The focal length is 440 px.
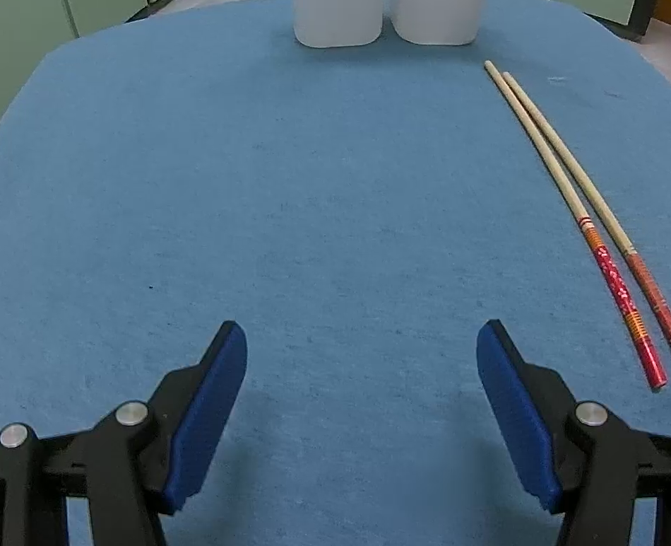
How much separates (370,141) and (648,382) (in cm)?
18.0

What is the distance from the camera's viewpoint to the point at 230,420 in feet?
0.474

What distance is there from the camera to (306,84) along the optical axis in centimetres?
25.7

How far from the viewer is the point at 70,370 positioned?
155mm

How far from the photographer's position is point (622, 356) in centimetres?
14.7

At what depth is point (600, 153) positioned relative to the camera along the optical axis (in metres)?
0.215

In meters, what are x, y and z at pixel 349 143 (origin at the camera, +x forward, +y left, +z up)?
(0.223, -0.007, 0.068)

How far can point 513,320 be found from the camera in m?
0.160

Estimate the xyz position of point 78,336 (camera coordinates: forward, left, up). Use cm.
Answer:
(16.4, 11.1, -3.0)

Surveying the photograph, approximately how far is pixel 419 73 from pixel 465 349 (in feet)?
0.632

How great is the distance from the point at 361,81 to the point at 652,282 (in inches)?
8.12

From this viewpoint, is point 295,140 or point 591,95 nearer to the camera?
point 295,140

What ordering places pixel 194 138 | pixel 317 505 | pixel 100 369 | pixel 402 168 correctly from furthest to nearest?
1. pixel 194 138
2. pixel 402 168
3. pixel 100 369
4. pixel 317 505

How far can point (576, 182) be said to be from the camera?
20.1 cm

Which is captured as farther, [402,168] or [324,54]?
[324,54]

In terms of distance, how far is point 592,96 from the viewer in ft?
0.819

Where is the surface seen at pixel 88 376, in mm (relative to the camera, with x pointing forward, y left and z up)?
(153, 100, -44)

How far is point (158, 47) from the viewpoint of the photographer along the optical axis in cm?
30.7

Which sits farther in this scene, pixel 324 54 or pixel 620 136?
pixel 324 54

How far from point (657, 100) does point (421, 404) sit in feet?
0.998

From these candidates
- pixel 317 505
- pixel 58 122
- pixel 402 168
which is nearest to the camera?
pixel 317 505

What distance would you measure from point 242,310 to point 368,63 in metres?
0.196

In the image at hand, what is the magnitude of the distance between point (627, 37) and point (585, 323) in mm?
1942
